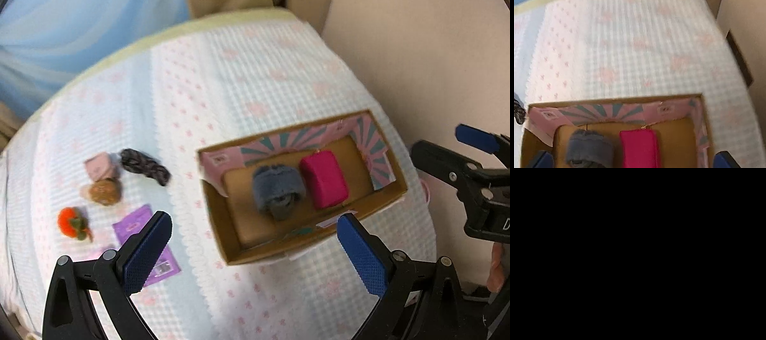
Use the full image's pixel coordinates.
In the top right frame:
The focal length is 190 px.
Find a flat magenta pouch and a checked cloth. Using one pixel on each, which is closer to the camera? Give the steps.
Flat magenta pouch: at (640, 157), depth ≈ 31.5 cm
Checked cloth: at (619, 49), depth ≈ 46.4 cm
Depths: 31.5 < 46.4
Closer: flat magenta pouch
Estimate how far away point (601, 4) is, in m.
0.55
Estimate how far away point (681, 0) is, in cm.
51.6
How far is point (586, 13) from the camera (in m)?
0.54
